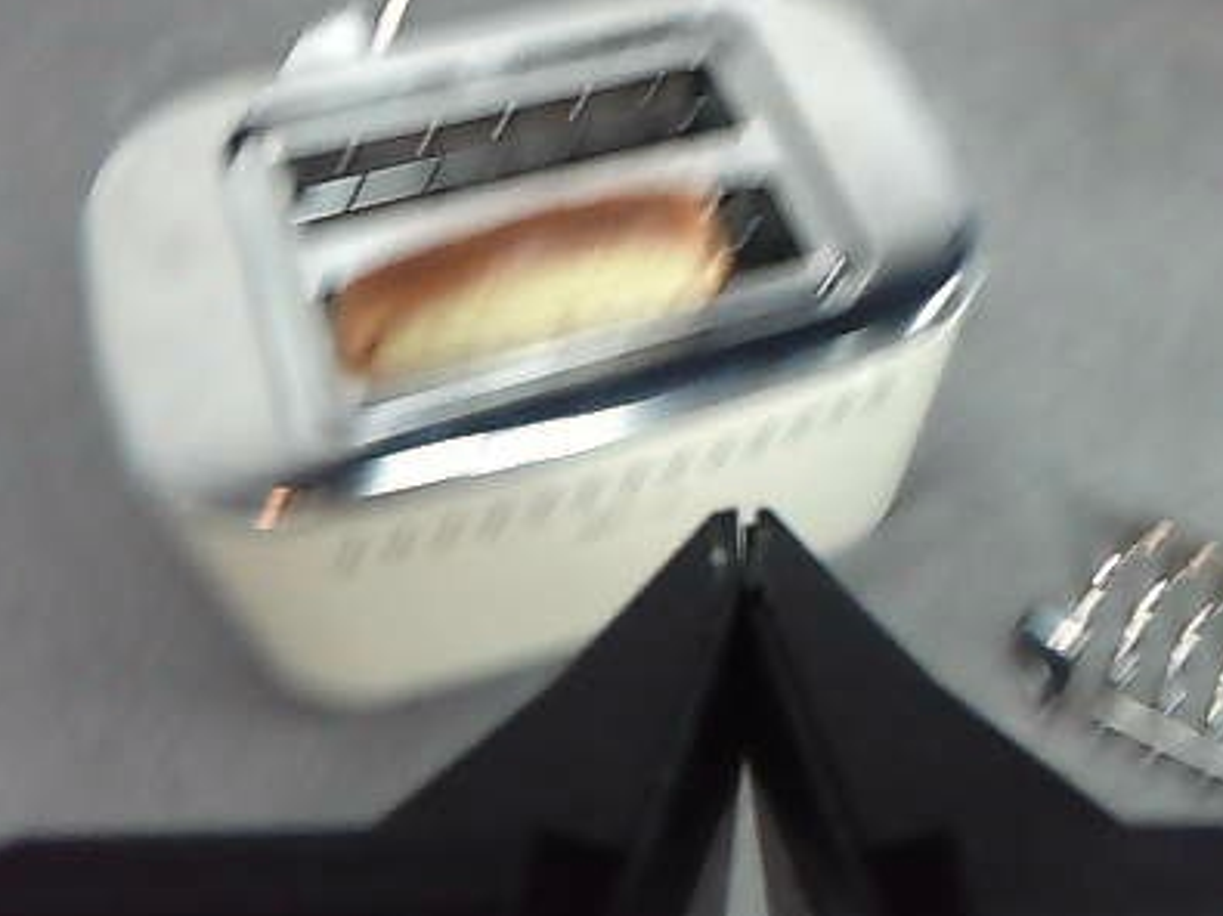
Toward the toaster, the bread must move in the image in this vertical direction: down.
Moving the toaster over to the bread requires a horizontal shift in the frame to the right.
